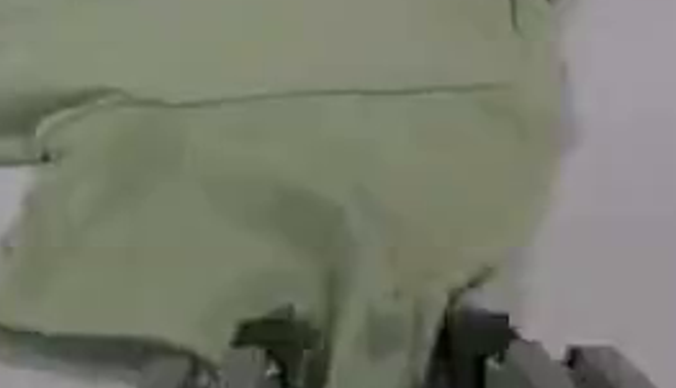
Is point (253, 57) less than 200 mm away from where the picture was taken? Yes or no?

No

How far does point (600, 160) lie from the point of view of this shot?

278 mm

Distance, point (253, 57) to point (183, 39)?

36 mm

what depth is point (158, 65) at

338 mm

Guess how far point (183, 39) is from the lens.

356 mm

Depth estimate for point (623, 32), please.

341 mm

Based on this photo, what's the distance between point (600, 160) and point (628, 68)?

61 mm

